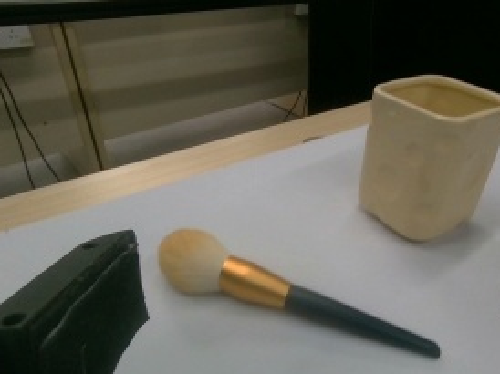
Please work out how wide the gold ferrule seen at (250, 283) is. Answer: Around 2.4 centimetres across.
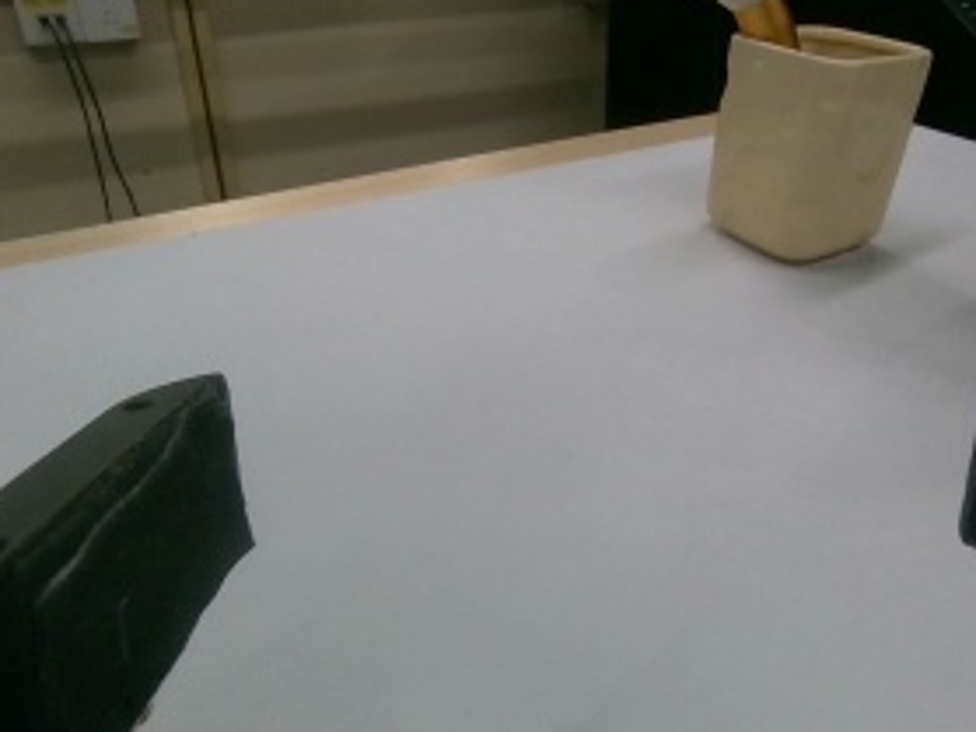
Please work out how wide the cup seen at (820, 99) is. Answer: Around 9.7 centimetres across.
